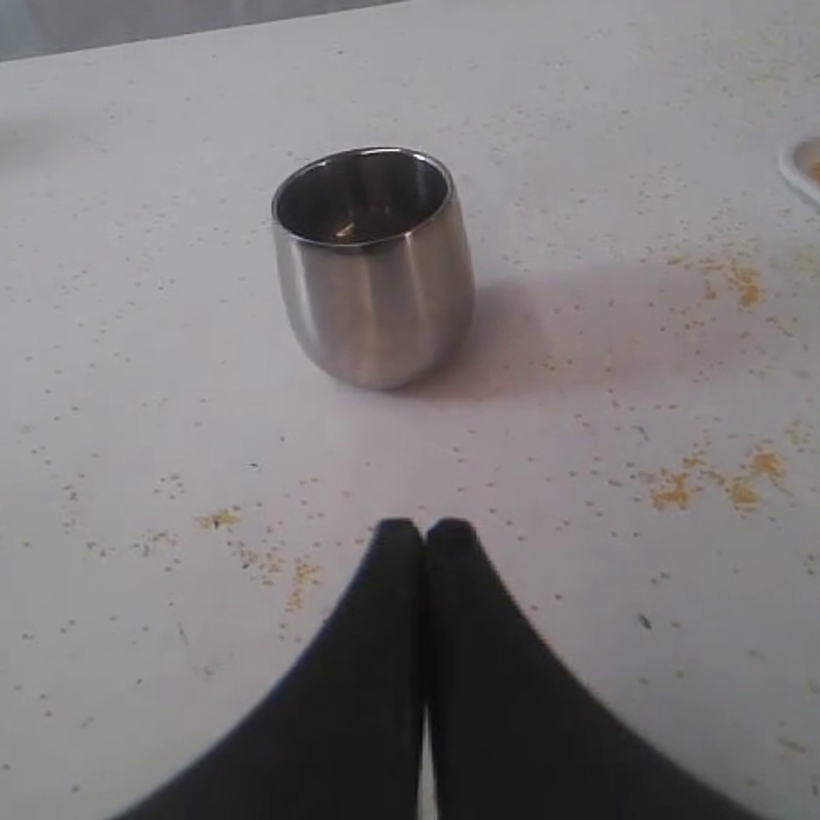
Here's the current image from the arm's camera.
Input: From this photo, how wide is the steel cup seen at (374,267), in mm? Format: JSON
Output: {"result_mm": 72}
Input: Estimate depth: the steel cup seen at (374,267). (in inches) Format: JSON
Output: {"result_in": 12.0}
